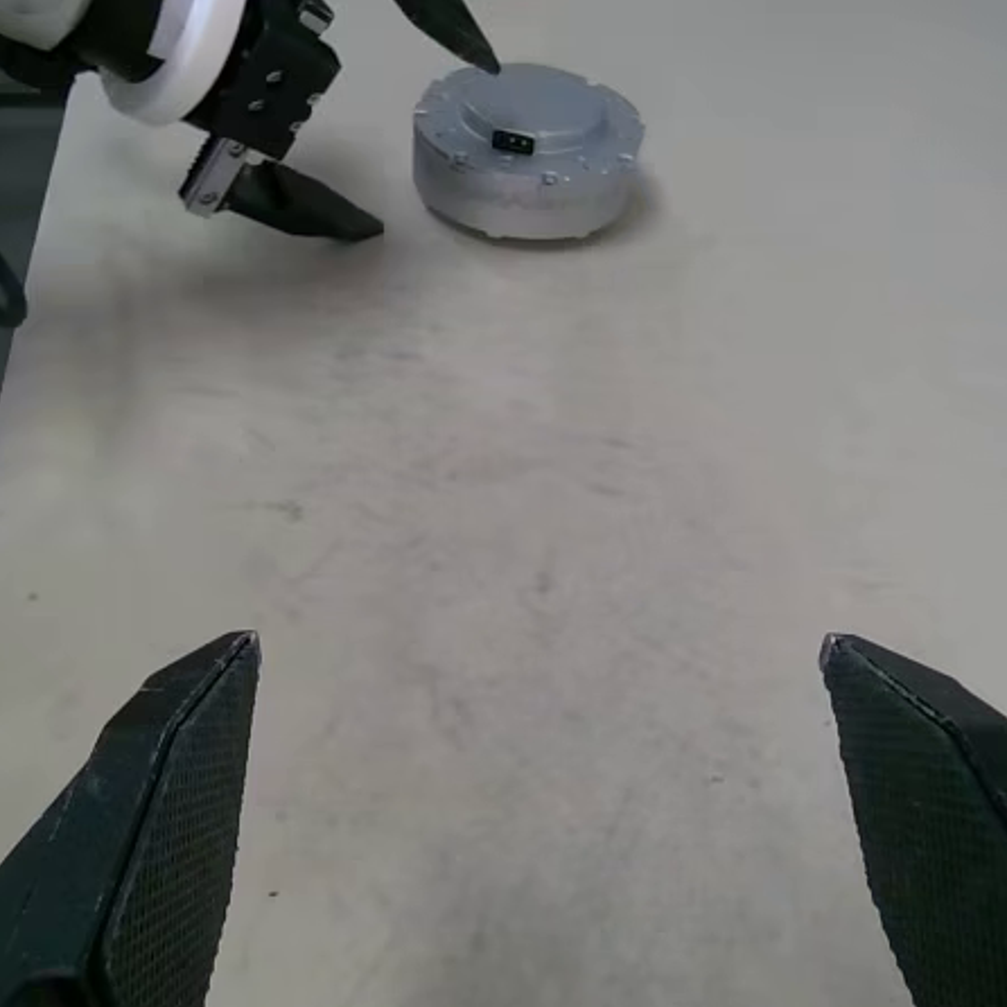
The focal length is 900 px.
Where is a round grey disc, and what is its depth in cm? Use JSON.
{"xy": [529, 150], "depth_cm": 32.9}
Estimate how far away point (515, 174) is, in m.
0.326
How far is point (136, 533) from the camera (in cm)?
25.4
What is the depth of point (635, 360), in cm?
31.3
